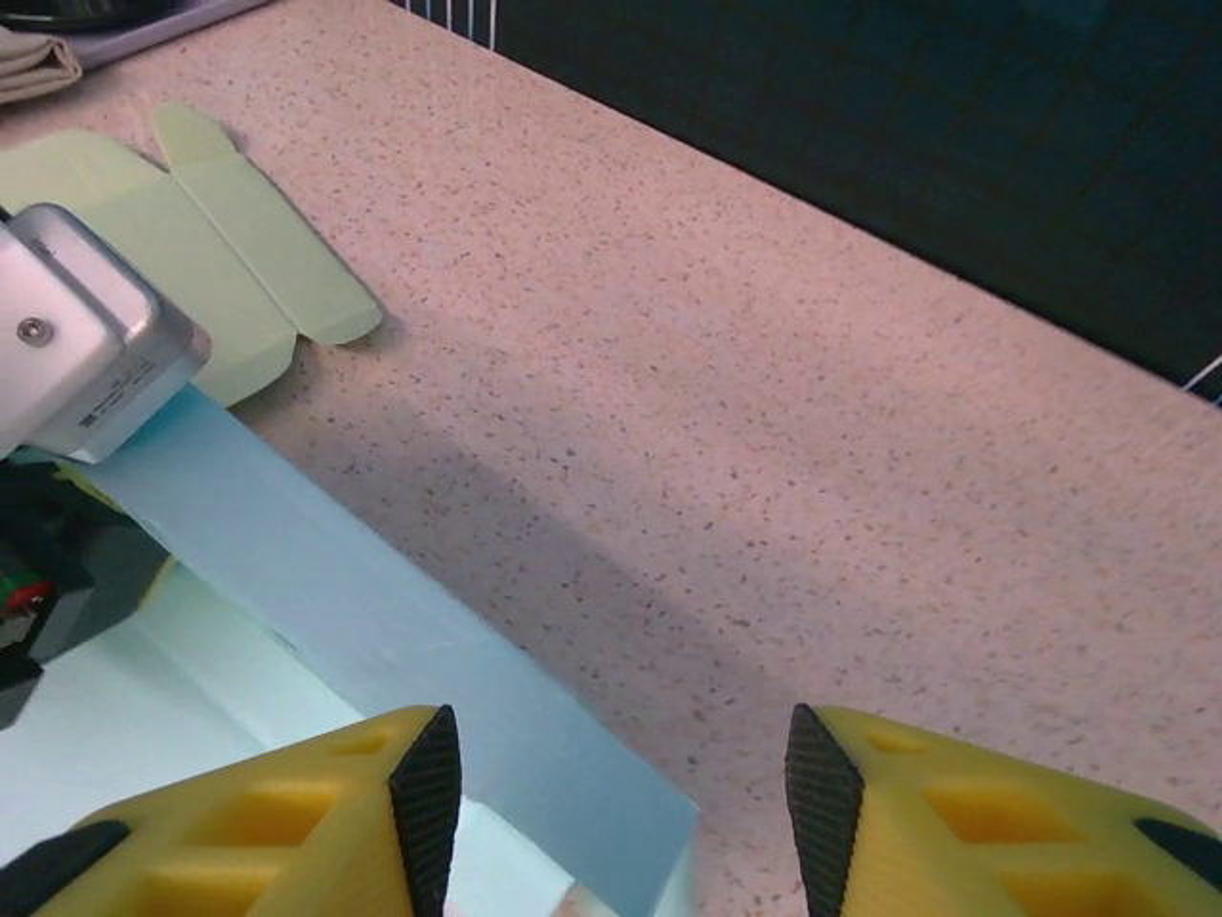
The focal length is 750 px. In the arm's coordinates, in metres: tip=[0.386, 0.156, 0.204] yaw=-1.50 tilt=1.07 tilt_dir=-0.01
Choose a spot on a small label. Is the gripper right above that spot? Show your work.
Small label: at (115, 396)
Going straight down, the gripper lands at: (535, 890)
Offset right in the picture ≈ -0.105 m
Offset up in the picture ≈ 0.080 m
Picture right, in the arm's axes = (cos(yaw), sin(yaw)) = (cos(-1.50), sin(-1.50)) = (0.071, -0.997)
Picture up, in the arm's axes = (-sin(yaw), cos(yaw)) = (0.997, 0.071)
Move = offset right × picture right + offset up × picture up = -0.105 × (0.071, -0.997) + 0.080 × (0.997, 0.071) = (0.072, 0.110) m
New position = tip + move = (0.386, 0.156) + (0.072, 0.110) = (0.458, 0.266) m
Distance to move = √(0.072² + 0.110²) = 0.131 m
Lined up (within 0.02 m)? 0.131 ≥ 0.02, so no
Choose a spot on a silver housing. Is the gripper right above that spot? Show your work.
Silver housing: at (77, 325)
Going straight down, the gripper lands at: (535, 890)
Offset right in the picture ≈ -0.106 m
Offset up in the picture ≈ 0.083 m
Picture right, in the arm's axes = (cos(yaw), sin(yaw)) = (cos(-1.50), sin(-1.50)) = (0.071, -0.997)
Picture up, in the arm's axes = (-sin(yaw), cos(yaw)) = (0.997, 0.071)
Move = offset right × picture right + offset up × picture up = -0.106 × (0.071, -0.997) + 0.083 × (0.997, 0.071) = (0.075, 0.112) m
New position = tip + move = (0.386, 0.156) + (0.075, 0.112) = (0.461, 0.268) m
Distance to move = √(0.075² + 0.112²) = 0.135 m
Lined up (within 0.02 m)? 0.135 ≥ 0.02, so no
